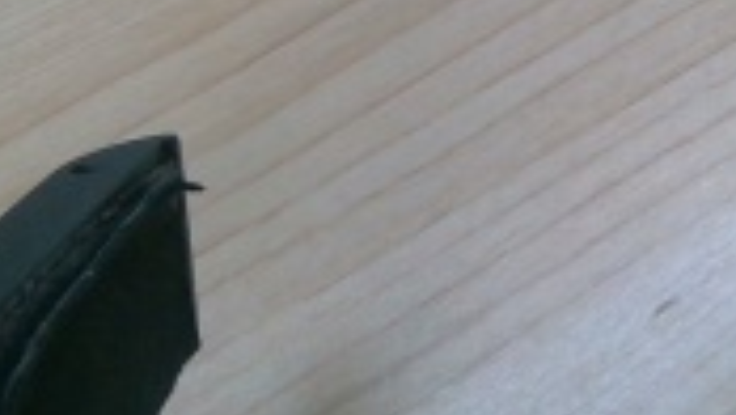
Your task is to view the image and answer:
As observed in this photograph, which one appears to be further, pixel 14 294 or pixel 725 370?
pixel 725 370

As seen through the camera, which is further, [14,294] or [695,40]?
[695,40]

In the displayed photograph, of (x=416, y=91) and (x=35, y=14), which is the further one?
(x=35, y=14)

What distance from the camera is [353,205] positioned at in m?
0.14

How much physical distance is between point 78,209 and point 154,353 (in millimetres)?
17

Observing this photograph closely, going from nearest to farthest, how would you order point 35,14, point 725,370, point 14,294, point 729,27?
point 14,294 < point 725,370 < point 729,27 < point 35,14

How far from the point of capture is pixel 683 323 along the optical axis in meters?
0.12

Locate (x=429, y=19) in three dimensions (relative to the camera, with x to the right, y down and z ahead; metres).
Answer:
(0.011, -0.032, 0.152)

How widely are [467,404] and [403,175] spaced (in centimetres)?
3.6

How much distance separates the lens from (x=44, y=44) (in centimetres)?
16.5

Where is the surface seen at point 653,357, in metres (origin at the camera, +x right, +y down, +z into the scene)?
(0.039, 0.020, 0.123)

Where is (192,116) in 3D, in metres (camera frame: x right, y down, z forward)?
(-0.028, -0.015, 0.153)

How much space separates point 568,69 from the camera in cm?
14.3

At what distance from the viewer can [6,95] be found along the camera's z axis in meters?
0.16

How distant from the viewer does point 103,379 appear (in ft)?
0.26

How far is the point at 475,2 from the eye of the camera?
0.498 feet

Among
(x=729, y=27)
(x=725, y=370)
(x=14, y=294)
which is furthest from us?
(x=729, y=27)

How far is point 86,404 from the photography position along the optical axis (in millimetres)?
78

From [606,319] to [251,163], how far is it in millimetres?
60

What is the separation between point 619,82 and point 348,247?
4.9 centimetres

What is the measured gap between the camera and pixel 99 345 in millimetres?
80
